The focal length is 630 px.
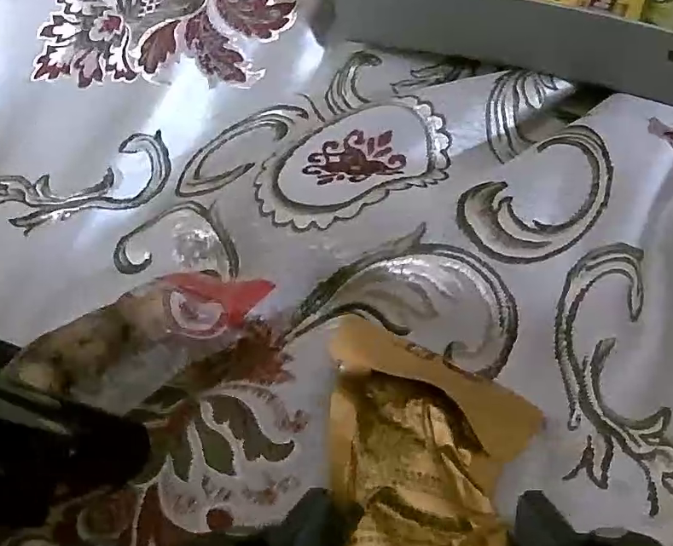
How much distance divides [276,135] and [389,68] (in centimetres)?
6.0

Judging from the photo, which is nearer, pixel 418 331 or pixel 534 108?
pixel 418 331

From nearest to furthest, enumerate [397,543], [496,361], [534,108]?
[397,543] → [496,361] → [534,108]

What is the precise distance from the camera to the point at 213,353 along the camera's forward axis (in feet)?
0.628

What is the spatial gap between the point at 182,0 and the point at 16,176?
0.121m

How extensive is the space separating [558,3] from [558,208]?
89 mm

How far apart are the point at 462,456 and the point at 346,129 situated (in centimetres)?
15.6

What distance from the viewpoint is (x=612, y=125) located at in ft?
0.704

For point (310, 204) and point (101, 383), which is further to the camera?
point (310, 204)

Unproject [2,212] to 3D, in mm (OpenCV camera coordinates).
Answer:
(-141, -29, 242)

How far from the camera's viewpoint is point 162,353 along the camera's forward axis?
18.4 cm

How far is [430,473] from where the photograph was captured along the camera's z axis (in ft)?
0.431

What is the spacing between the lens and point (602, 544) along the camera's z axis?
8.7 centimetres

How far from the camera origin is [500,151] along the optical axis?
0.785ft

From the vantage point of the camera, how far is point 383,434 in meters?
0.139

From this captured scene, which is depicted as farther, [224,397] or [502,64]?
[502,64]

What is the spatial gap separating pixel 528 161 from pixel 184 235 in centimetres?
12.6

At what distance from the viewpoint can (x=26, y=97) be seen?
27.9cm

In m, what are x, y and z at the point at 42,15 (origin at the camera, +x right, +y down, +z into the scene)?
(-0.156, -0.137, 0.291)

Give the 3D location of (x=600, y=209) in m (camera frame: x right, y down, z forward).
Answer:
(0.084, -0.022, 0.193)

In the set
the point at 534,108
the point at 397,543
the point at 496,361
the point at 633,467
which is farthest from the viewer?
the point at 534,108

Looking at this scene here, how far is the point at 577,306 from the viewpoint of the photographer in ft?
0.593

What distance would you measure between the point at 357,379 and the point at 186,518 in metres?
0.060
